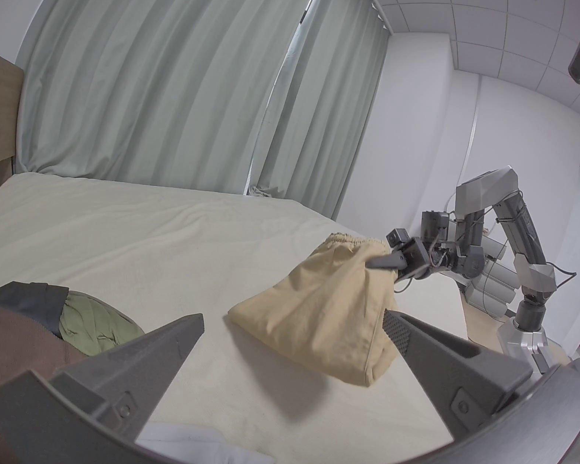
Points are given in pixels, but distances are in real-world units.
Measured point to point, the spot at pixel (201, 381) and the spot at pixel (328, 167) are 2.00 m apart.
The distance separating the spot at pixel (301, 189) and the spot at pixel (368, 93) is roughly 1.44 m.
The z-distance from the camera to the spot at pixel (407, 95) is 1.72 m.
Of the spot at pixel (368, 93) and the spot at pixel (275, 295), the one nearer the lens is the spot at pixel (275, 295).
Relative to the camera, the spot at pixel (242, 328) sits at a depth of 0.32 m.
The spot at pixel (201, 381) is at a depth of 0.21 m.
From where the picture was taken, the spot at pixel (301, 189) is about 1.86 m away.
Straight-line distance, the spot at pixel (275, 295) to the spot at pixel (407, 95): 2.61 m.
